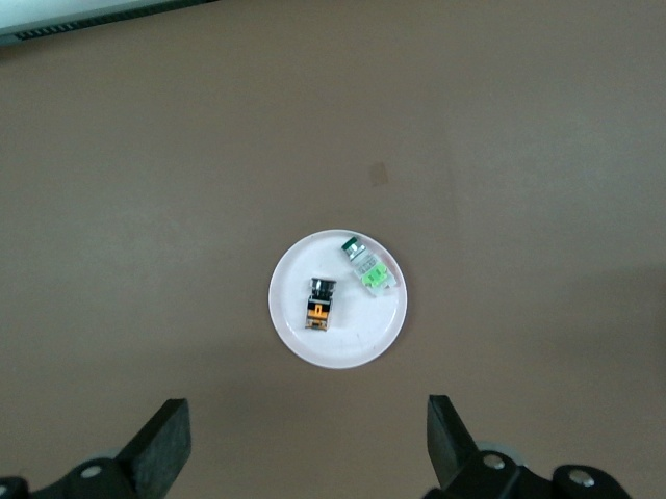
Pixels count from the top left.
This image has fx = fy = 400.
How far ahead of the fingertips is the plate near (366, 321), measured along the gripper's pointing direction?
37.7 cm
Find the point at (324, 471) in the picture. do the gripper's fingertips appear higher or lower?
higher
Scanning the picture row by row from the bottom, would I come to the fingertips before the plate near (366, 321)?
yes
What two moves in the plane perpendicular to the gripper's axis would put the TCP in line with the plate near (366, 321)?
right 5.1 cm; down 6.3 cm
